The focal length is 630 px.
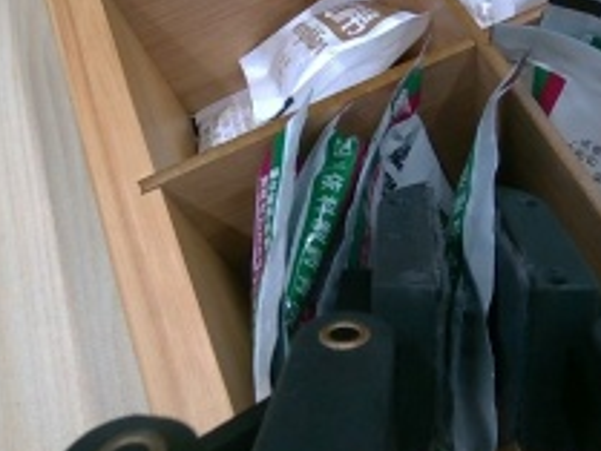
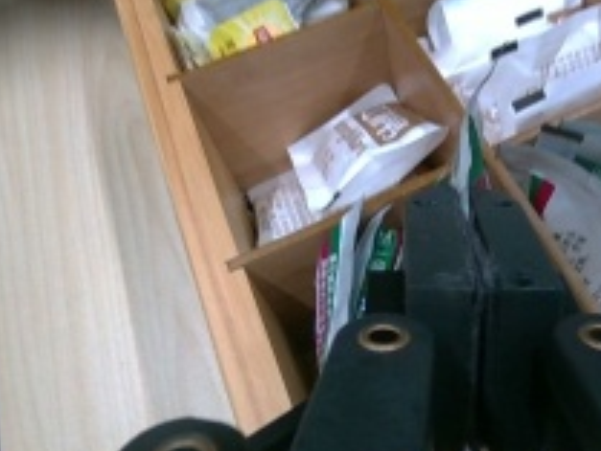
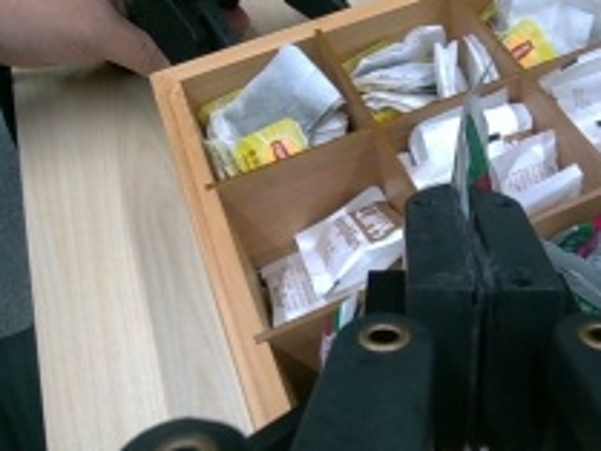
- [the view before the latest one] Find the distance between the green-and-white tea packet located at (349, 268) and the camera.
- Approximately 14.1 cm
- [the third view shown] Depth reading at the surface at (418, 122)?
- Approximately 25.7 cm
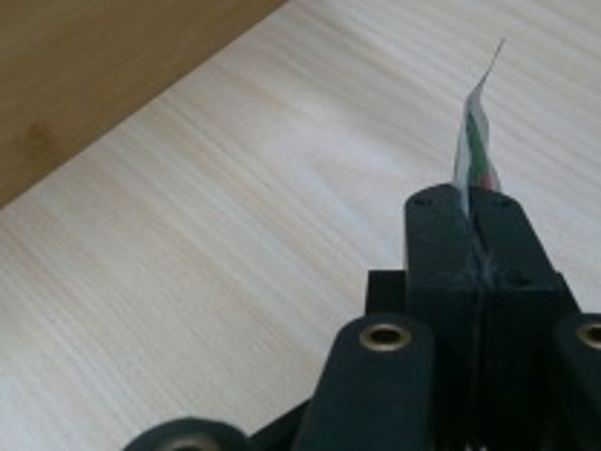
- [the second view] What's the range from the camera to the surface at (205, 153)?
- Approximately 17.9 cm
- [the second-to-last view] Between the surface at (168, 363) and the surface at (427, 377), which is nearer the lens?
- The surface at (427, 377)
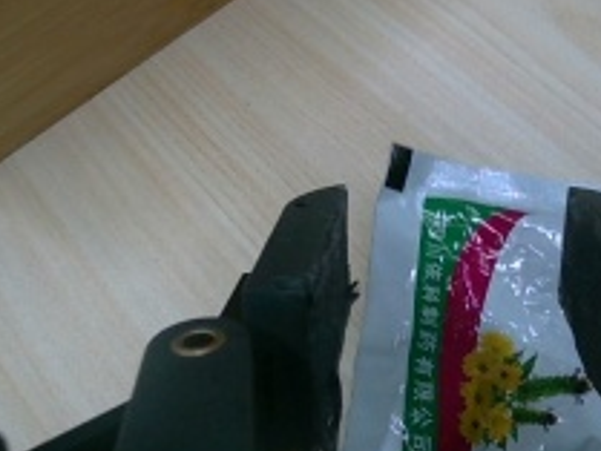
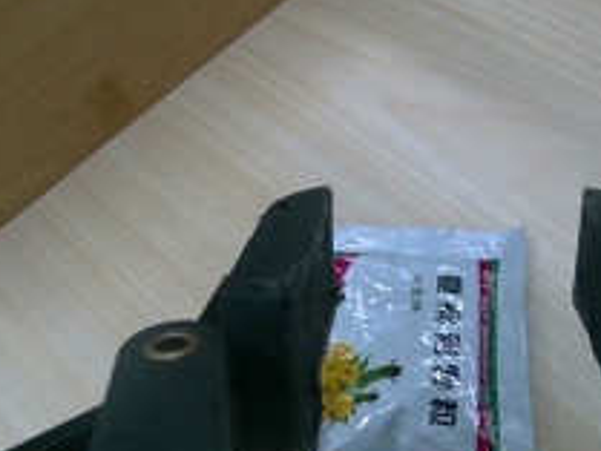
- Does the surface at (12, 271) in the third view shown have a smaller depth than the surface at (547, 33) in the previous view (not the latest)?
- No
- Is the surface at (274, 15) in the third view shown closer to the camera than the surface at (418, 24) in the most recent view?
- No
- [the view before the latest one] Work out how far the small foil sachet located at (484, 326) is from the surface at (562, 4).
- Approximately 9.7 cm
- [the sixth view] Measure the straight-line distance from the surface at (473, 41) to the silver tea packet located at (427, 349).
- Approximately 12.7 cm
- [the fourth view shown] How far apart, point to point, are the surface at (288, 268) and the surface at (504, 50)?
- Approximately 13.0 cm
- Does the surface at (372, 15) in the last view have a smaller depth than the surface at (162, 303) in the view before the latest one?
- No
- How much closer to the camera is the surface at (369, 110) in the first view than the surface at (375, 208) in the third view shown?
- 14.3 cm
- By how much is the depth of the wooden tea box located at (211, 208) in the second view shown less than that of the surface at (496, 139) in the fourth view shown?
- 6.3 cm
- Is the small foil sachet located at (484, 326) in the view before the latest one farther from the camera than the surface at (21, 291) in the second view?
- No
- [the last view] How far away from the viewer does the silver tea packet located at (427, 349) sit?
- Approximately 16.7 cm
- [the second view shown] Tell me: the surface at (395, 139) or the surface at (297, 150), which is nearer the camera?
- The surface at (395, 139)
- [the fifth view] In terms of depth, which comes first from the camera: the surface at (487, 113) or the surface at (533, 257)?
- The surface at (533, 257)
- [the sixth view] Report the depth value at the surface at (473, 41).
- Approximately 23.1 cm
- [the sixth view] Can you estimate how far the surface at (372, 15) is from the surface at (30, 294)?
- Approximately 16.0 cm
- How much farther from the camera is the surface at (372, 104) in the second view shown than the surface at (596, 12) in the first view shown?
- 11.4 cm
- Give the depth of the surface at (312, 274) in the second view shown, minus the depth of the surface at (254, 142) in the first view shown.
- 4.9 cm
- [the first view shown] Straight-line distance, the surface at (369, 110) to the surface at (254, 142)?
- Approximately 2.3 cm
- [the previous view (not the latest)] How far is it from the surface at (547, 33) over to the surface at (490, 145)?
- Approximately 3.9 cm
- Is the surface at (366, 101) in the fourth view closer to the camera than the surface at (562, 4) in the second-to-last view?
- No
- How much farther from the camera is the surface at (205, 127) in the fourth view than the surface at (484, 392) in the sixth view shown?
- 9.5 cm
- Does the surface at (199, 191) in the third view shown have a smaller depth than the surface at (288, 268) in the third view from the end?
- No
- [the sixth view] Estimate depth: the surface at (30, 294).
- Approximately 21.9 cm
